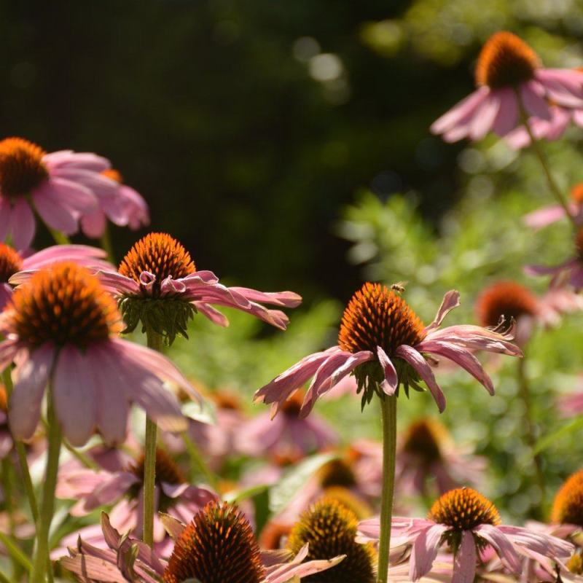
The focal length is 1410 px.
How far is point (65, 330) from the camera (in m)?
0.459
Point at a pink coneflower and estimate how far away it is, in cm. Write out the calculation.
Pixel: (388, 351)
Edges: (256, 393), (508, 331)
Span in the image = √((508 − 256)² + (393 − 331)²) = 260 px
True span ≈ 9.6 cm
Depth = focal length × true span / span in the image = 1410 × 9.6 / 260 = 52.1 cm
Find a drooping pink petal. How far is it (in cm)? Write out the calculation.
Pixel: (75, 394)
Edges: (71, 345), (79, 445)
Span in the image = √((79 − 71)² + (445 − 345)²) = 100 px
True span ≈ 3.1 cm
Depth = focal length × true span / span in the image = 1410 × 3.1 / 100 = 43.7 cm
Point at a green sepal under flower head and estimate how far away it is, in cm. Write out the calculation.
Pixel: (157, 315)
Edges: (119, 310), (190, 319)
Span in the image = √((190 − 119)² + (319 − 310)²) = 72 px
True span ≈ 2.6 cm
Depth = focal length × true span / span in the image = 1410 × 2.6 / 72 = 50.9 cm
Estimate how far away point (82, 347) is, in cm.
45.8
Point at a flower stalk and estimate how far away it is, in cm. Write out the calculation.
Pixel: (150, 457)
Edges: (148, 544), (152, 330)
Span in the image = √((152 − 148)² + (544 − 330)²) = 214 px
True span ≈ 7.8 cm
Depth = focal length × true span / span in the image = 1410 × 7.8 / 214 = 51.4 cm
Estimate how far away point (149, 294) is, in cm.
52.3
